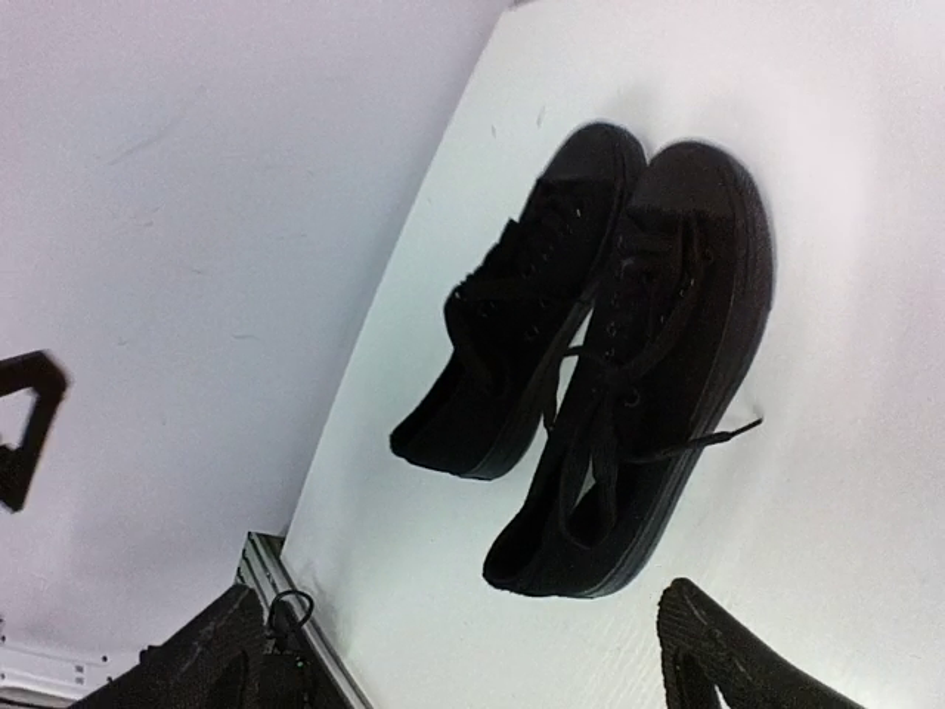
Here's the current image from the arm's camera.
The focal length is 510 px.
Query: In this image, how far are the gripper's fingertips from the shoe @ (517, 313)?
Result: Approximately 20.9 cm.
